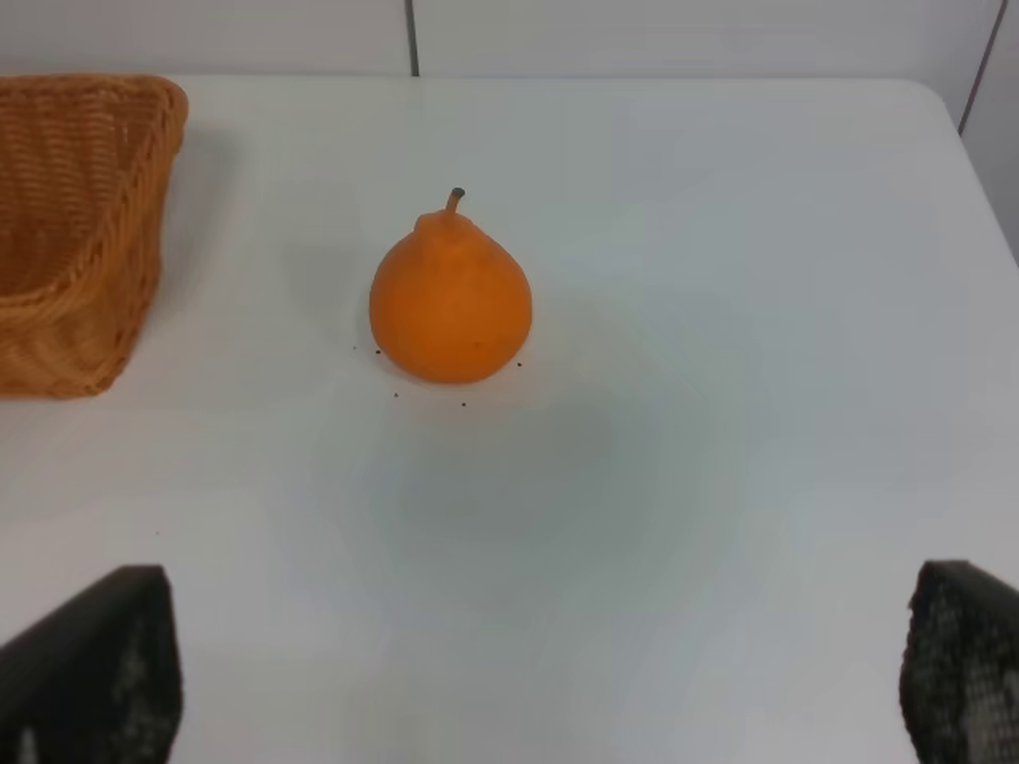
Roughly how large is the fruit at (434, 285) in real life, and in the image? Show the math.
Physical size ≈ 8.0 cm
Endpoints: (399, 242), (500, 367)
Size in pixels = sqrt((500 - 399)^2 + (367 - 242)^2) = 161 px
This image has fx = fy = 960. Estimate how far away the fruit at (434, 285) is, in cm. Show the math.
Distance = focal length * physical size / size in pixels = 960 * 8.0 / 161 = 47.7 cm
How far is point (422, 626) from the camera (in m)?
0.41
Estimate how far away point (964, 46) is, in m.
0.65
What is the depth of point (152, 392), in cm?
50.9
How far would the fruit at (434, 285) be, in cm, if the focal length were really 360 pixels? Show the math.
Distance = focal length * physical size / size in pixels = 360 * 8.0 / 161 = 17.9 cm
